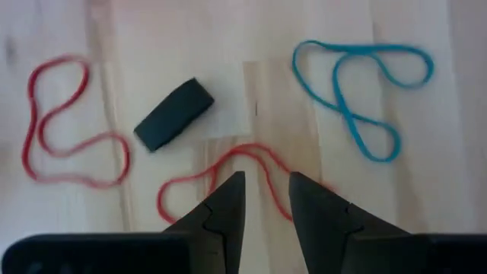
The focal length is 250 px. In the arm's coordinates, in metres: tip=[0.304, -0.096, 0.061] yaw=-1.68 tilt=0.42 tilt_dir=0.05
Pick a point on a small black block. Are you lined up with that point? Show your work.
Small black block: pixel (190, 100)
Spot straight below the gripper: (267, 173)
Error right in the image ≈ -0.047 m
Error up in the image ≈ 0.046 m
Image right, in the arm's axes = (cos(yaw), sin(yaw)) = (cos(-1.68), sin(-1.68)) = (-0.109, -0.994)
Image up, in the arm's axes = (-sin(yaw), cos(yaw)) = (0.994, -0.109)
Move = error right × image right + error up × image up = -0.047 × (-0.109, -0.994) + 0.046 × (0.994, -0.109) = (0.051, 0.042) m
Target = tip + move = (0.304, -0.096) + (0.051, 0.042) = (0.355, -0.054) m
Length of the move = √(0.051² + 0.042²) = 0.066 m
Lined up (within 0.02 m)? 0.066 ≥ 0.02, so no
